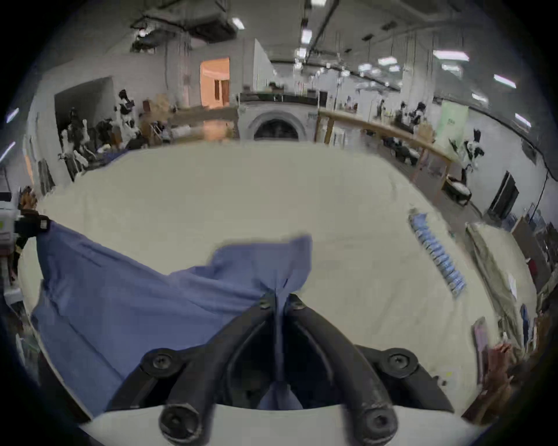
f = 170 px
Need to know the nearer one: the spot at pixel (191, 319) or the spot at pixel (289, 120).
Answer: the spot at pixel (191, 319)
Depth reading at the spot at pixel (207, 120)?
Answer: 46.4in
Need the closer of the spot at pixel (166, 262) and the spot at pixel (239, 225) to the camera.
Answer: the spot at pixel (166, 262)
